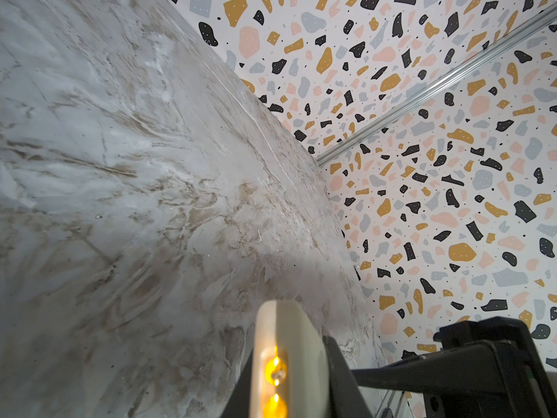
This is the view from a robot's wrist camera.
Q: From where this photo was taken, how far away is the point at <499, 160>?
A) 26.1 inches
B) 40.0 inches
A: A
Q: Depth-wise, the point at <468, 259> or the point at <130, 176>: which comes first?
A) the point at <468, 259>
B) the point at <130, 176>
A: B
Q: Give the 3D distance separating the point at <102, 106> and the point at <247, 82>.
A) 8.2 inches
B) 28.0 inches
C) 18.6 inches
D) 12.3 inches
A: C
